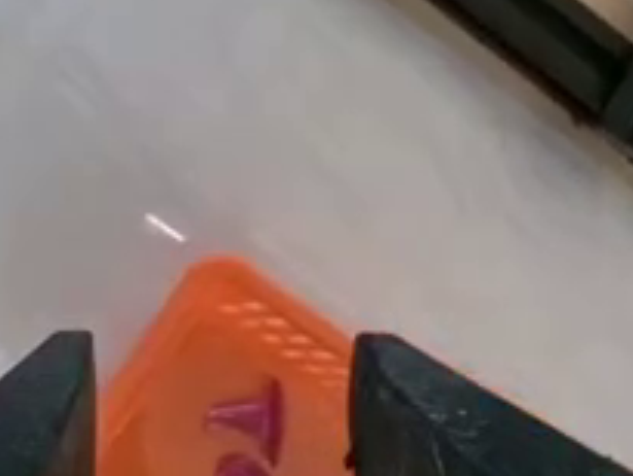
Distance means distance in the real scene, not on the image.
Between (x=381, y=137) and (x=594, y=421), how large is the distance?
0.105m

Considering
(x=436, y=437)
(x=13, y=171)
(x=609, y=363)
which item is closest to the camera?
(x=436, y=437)

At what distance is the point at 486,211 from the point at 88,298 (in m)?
0.117

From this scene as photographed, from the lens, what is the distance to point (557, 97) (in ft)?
1.006

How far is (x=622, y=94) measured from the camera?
11.31 inches

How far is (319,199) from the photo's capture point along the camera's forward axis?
11.39 inches

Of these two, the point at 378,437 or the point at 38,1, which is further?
the point at 38,1

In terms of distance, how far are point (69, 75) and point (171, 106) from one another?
0.030 m

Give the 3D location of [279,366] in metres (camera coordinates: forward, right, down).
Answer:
(0.281, -0.011, 0.035)

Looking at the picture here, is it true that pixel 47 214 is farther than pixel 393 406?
Yes

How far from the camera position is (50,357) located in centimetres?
9.6

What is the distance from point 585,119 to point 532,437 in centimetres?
23.5

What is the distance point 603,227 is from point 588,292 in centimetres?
2.0

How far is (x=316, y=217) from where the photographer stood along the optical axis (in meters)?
0.289

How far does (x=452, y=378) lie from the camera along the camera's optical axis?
0.319ft

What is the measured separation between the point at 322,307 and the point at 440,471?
204mm

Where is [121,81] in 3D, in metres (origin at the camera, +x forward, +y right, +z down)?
(0.274, -0.054, -0.043)

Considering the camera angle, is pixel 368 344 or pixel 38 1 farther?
pixel 38 1

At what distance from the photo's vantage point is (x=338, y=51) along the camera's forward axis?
0.951 ft

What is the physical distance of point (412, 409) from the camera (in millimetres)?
91

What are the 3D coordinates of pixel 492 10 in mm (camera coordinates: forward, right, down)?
(288, 47, -63)

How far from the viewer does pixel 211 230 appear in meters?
0.282

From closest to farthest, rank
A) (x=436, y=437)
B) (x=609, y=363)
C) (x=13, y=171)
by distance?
(x=436, y=437) < (x=13, y=171) < (x=609, y=363)
